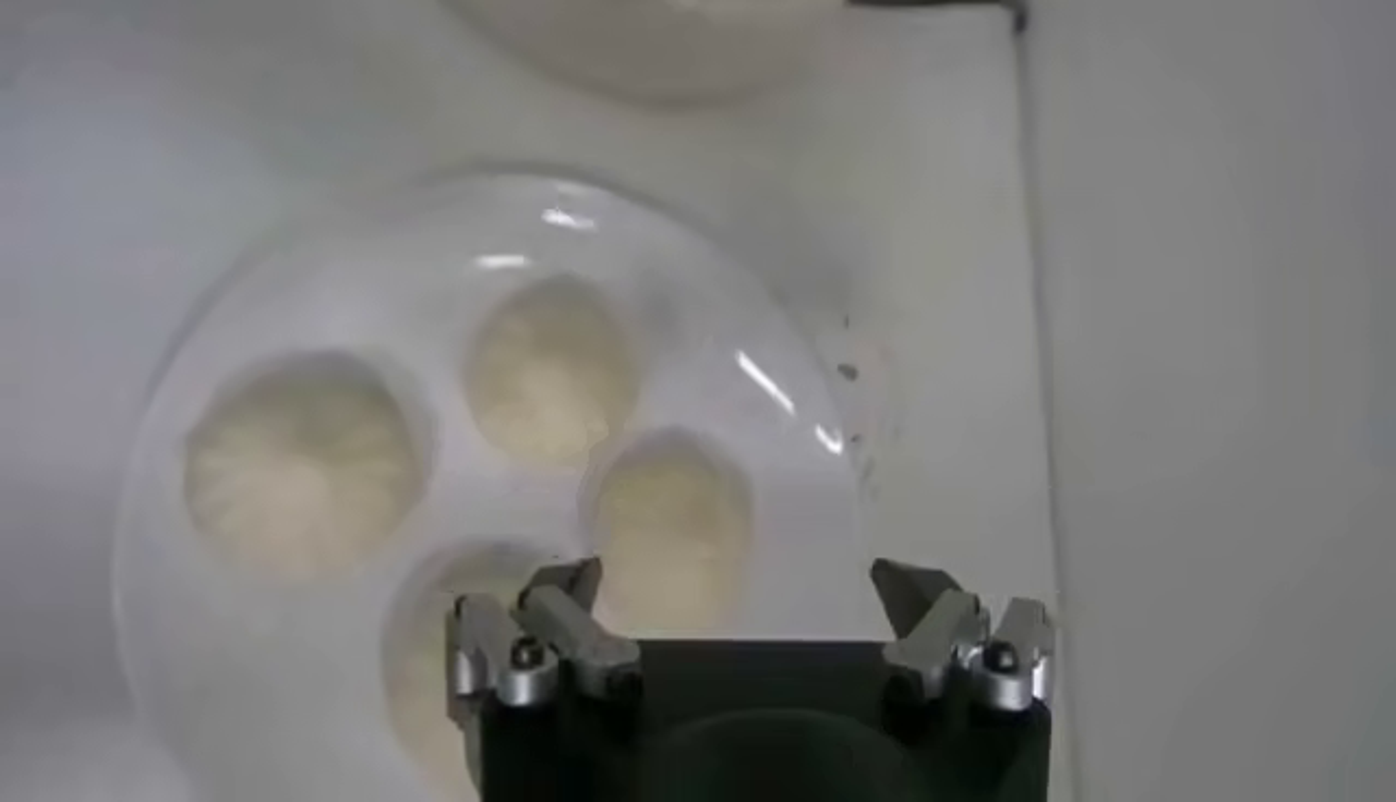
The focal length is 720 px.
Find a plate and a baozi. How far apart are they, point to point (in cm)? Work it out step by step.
Plate: at (720, 284), depth ≈ 36.2 cm
Baozi: at (670, 519), depth ≈ 34.7 cm
Difference in the image plane ≈ 11.9 cm
Depth difference = 36.2 − 34.7 = 1.5 cm
Total distance = √(difference in the image plane² + depth difference²) = √(11.9² + 1.5²) = 12.0 cm
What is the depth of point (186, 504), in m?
0.28
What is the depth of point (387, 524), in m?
0.31
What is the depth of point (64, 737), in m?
0.27
